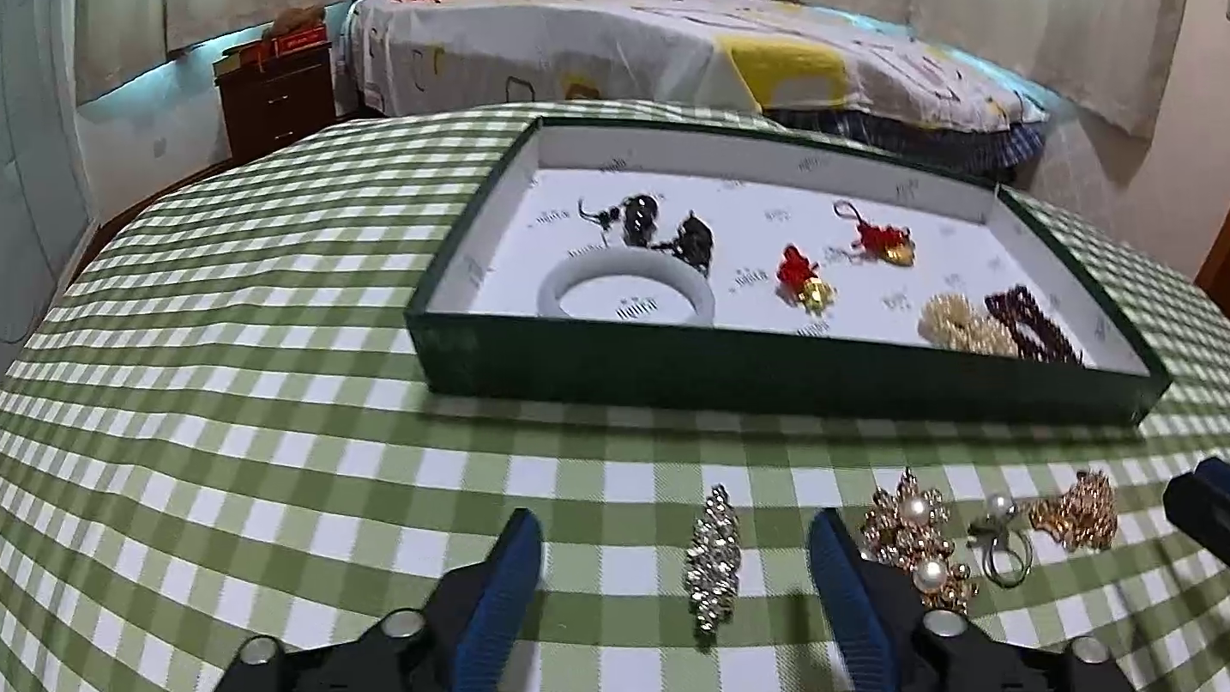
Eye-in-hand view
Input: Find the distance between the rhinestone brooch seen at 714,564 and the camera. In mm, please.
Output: 130 mm
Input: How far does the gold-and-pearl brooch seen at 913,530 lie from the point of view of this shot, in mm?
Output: 130 mm
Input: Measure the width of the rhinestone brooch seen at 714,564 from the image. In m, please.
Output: 0.015 m
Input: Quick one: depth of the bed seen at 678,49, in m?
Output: 0.487 m
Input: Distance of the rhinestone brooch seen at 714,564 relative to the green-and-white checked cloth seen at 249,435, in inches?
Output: 6.4 in
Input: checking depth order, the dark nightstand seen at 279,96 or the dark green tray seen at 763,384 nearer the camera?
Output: The dark green tray
